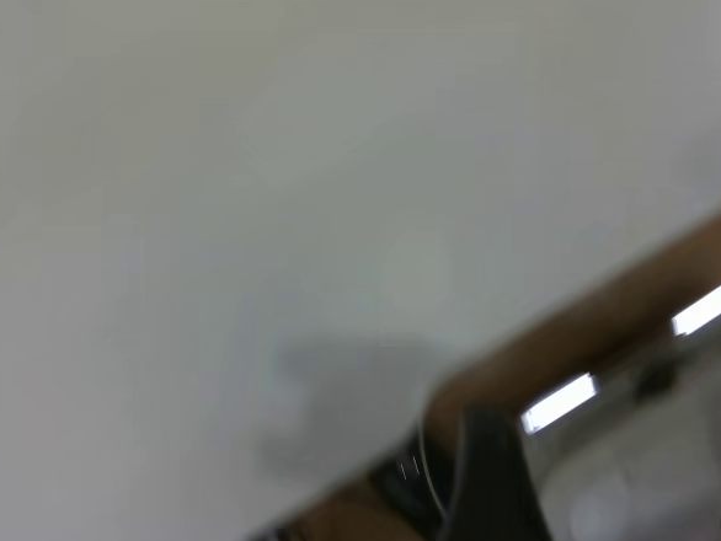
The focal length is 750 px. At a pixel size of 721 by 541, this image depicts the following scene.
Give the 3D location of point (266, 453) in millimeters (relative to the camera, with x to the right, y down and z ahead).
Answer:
(-65, 127, 522)

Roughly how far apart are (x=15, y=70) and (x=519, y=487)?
0.544m

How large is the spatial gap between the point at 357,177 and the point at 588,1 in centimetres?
20.4

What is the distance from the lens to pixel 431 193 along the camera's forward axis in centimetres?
53.0

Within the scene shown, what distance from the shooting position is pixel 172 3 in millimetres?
542

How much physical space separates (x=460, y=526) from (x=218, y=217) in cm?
46.2

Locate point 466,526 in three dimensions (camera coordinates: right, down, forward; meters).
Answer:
(0.013, 0.030, 0.089)

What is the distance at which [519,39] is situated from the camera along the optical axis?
535 millimetres

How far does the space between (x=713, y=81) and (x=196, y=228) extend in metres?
0.374

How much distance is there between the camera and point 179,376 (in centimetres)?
52.6

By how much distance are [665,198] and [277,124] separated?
10.83 inches

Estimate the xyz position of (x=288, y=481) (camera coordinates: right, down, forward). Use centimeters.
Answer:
(-5.0, 14.6, 52.1)

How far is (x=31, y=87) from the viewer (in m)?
0.540

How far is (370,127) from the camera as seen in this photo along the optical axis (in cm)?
53.4

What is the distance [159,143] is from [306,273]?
5.48 inches

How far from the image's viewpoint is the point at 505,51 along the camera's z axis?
1.755ft

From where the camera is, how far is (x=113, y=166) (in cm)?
53.6

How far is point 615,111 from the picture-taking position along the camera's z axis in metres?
0.530
